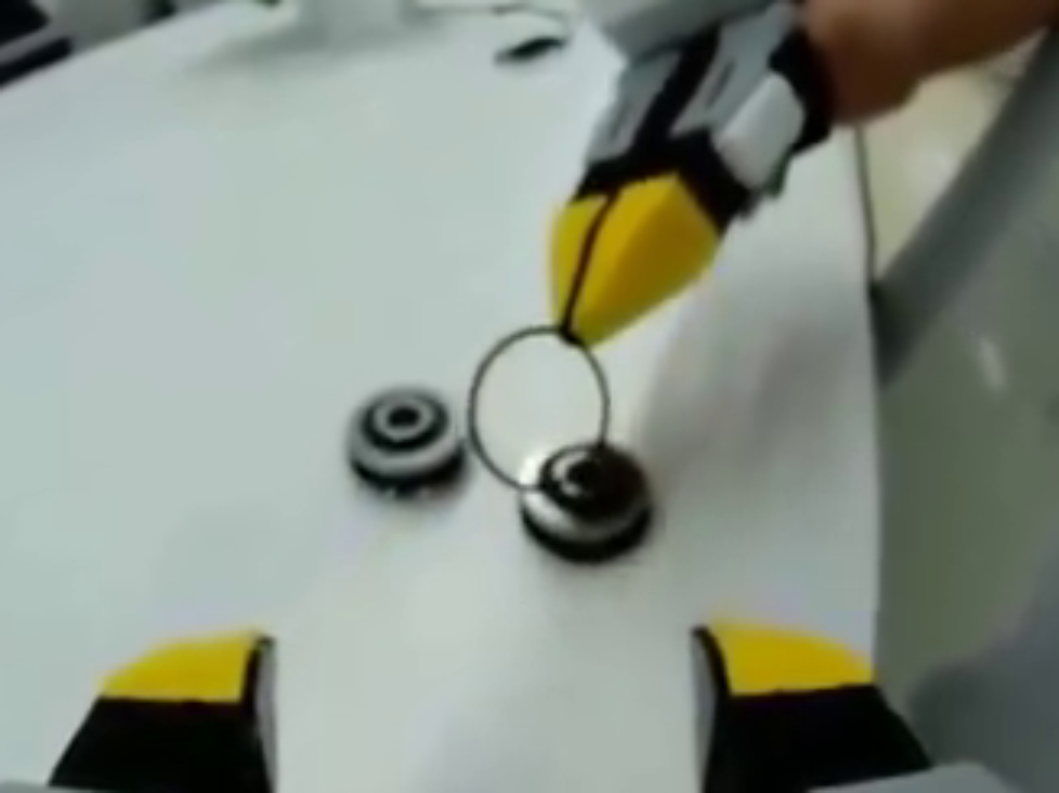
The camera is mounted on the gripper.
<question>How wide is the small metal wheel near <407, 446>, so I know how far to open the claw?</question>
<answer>The span of the small metal wheel near <407, 446> from edge to edge is 3.9 centimetres.</answer>
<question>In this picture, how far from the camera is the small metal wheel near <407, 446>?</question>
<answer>Along the camera's viewing axis, the small metal wheel near <407, 446> is 22.6 centimetres out.</answer>
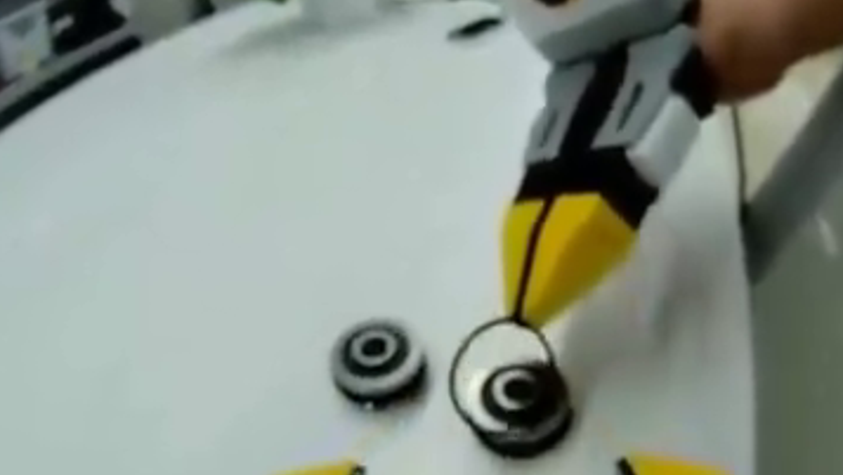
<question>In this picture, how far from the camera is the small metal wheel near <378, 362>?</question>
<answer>Along the camera's viewing axis, the small metal wheel near <378, 362> is 20.3 centimetres out.</answer>
